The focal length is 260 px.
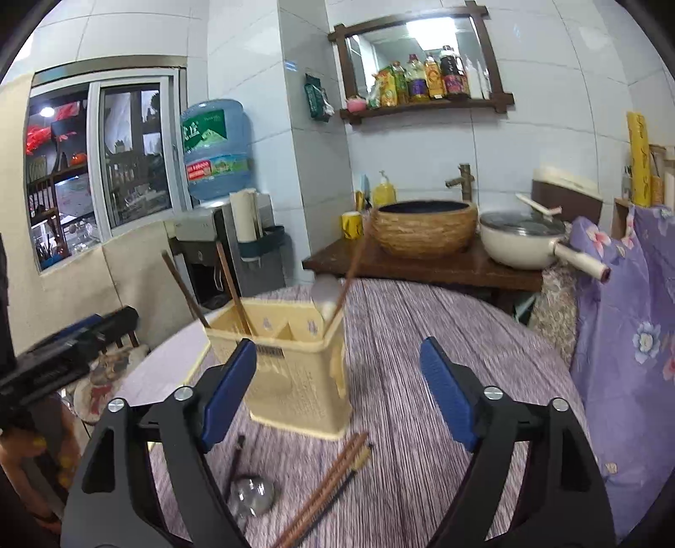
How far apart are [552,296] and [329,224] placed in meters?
0.868

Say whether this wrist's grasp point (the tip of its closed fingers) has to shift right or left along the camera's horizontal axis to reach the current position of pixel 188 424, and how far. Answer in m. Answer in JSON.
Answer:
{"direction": "left", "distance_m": 0.047}

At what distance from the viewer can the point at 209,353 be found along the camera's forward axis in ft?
1.479

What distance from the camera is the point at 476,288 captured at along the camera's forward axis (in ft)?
2.215

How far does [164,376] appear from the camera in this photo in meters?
0.380

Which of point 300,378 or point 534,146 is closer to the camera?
point 300,378

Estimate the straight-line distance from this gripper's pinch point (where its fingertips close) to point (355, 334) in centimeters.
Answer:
34.6

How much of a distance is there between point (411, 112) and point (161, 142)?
112.7 cm

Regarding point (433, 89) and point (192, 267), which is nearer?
point (433, 89)

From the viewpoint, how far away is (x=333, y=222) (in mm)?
1095

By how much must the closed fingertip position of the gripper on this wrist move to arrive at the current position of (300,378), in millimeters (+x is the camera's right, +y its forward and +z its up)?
(-37, 97, -63)

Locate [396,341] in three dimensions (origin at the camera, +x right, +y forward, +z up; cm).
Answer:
(10.1, 43.2, -12.1)

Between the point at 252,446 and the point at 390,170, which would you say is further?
the point at 390,170

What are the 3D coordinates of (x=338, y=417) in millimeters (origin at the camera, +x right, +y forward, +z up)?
(1, 260, -164)

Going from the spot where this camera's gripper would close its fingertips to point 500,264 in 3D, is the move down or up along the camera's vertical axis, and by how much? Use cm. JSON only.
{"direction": "up", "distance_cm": 5.9}

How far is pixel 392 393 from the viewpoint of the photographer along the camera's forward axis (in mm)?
323

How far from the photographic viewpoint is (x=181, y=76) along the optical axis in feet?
2.575

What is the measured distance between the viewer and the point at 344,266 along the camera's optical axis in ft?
2.769

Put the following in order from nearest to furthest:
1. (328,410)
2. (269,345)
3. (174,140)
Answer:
(269,345), (328,410), (174,140)

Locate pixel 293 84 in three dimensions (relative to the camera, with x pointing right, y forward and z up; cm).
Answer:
(-16.9, 78.1, 70.4)

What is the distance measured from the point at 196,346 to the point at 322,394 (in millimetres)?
374

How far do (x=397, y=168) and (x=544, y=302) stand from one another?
82.2 cm

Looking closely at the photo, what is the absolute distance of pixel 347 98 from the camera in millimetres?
1019

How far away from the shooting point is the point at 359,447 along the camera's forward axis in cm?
24.7

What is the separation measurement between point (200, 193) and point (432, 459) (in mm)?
1017

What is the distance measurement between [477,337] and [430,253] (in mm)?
391

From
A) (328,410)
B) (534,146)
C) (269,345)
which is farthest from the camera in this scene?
(534,146)
